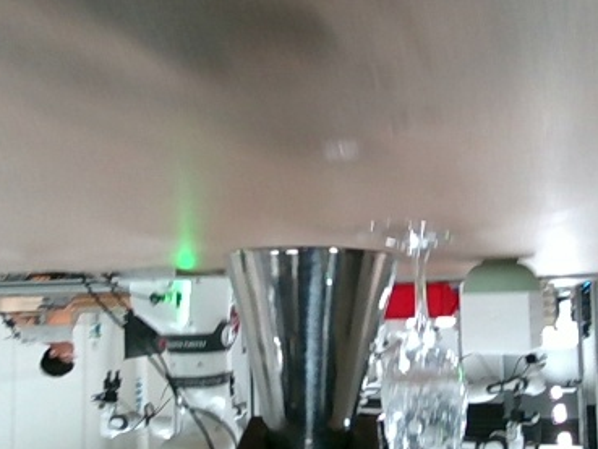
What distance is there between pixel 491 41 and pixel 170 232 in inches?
15.39

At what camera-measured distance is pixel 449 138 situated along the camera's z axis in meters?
0.21

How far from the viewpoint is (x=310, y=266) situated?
12.8 cm

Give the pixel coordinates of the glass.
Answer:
(422, 381)

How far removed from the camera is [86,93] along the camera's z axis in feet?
0.54

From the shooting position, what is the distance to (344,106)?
174 mm

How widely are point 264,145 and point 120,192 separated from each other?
117 millimetres

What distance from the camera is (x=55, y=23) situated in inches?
4.87

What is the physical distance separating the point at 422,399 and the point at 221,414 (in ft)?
2.37

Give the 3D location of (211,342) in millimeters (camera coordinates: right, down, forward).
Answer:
(-160, 219, 1172)

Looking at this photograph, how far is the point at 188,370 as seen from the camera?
3.804 feet

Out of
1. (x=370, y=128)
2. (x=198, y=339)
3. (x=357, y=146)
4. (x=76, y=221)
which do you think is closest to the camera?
(x=370, y=128)

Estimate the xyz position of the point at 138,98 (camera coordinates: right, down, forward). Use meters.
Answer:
(-0.041, -0.033, 0.168)

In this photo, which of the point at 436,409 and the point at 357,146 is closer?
the point at 357,146

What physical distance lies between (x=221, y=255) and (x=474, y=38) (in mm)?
659

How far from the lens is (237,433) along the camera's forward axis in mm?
1213

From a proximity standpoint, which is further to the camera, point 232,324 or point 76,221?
point 232,324

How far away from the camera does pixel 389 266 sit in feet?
0.45
